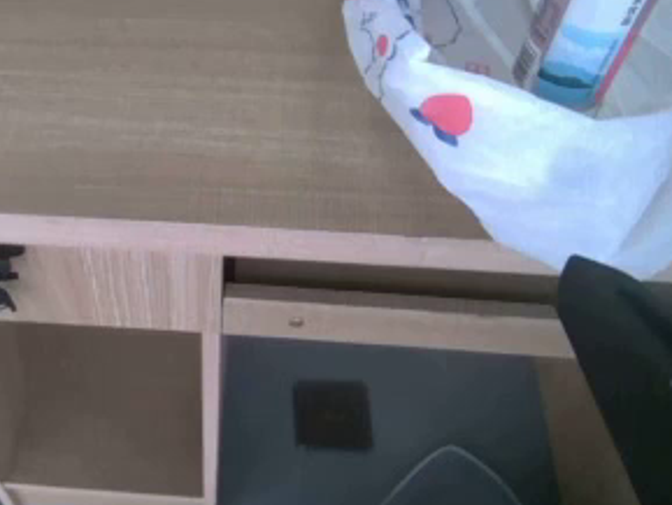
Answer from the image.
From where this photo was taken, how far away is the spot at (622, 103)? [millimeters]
about 550 millimeters

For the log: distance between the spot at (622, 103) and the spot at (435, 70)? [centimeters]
about 19.9 centimeters

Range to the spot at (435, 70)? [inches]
about 15.9 inches

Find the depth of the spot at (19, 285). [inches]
about 20.0 inches

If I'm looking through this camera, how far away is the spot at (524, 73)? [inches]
about 19.6 inches

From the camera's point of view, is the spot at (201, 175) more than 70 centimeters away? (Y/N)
N

